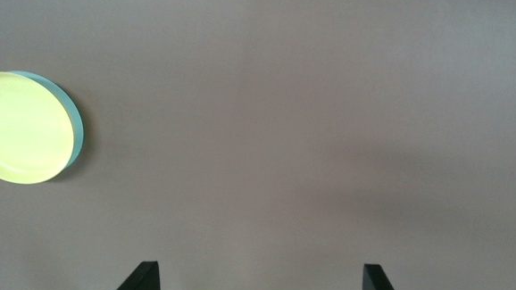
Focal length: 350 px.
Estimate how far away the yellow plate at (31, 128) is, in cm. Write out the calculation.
Physical span ~ 17.3 cm
Opposite edges: (42, 77), (42, 181)
Apparent span = 181 - 77 = 104 px
Depth = focal length * physical span / apparent span = 350 * 17.3 / 104 = 58.2 cm
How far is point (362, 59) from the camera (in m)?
0.572
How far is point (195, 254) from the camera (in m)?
0.667
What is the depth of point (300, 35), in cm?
56.0
